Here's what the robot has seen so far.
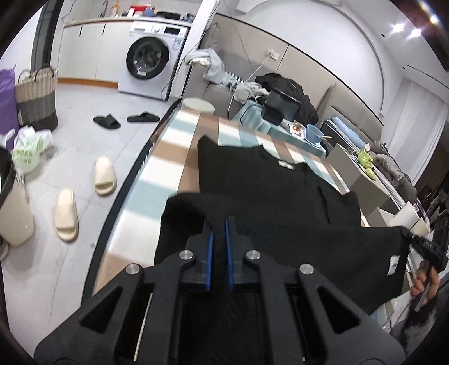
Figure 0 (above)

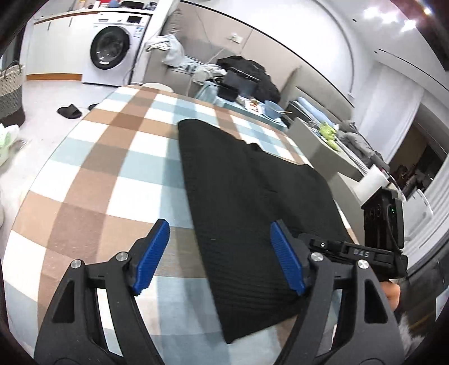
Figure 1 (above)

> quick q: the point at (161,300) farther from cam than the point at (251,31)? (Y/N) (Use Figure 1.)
N
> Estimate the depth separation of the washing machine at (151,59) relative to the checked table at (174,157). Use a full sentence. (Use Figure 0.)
The washing machine at (151,59) is farther from the camera than the checked table at (174,157) by 132.4 centimetres.
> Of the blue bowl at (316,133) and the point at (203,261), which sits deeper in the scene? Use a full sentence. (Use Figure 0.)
Of the blue bowl at (316,133) and the point at (203,261), the one with the larger depth is the blue bowl at (316,133).
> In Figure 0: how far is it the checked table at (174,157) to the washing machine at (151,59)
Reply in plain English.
Straight-line distance, the checked table at (174,157) to the washing machine at (151,59): 210.5 centimetres.
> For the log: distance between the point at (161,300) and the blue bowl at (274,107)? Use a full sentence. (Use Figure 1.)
distance from the point at (161,300) to the blue bowl at (274,107) is roughly 172.3 centimetres
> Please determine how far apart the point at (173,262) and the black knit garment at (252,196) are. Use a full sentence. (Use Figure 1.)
From the point at (173,262) to the black knit garment at (252,196) it is 18.6 centimetres.
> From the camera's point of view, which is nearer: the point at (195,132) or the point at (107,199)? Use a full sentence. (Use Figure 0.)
From the camera's viewpoint, the closer of the point at (195,132) and the point at (107,199) is the point at (195,132).
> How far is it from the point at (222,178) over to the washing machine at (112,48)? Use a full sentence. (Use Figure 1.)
distance from the point at (222,178) to the washing machine at (112,48) is roughly 236.1 centimetres
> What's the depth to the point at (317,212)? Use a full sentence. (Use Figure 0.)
From where the picture was taken, the point at (317,212) is about 40.5 centimetres away.
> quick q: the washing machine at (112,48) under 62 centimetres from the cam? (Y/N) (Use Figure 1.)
N
